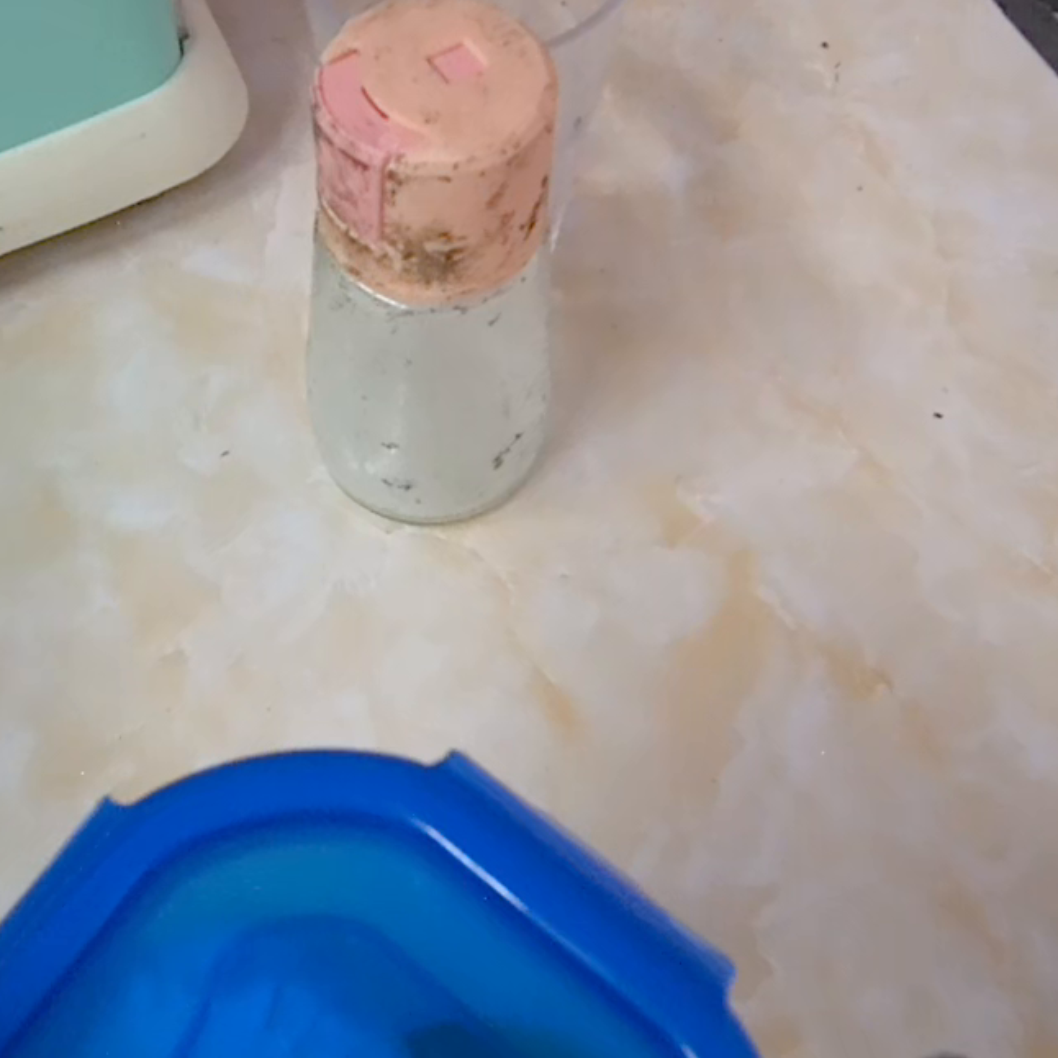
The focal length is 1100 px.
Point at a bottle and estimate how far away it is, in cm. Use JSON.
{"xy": [434, 95], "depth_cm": 20.7}
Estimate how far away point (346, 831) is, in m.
0.112
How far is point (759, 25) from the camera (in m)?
0.381
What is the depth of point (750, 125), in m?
0.360
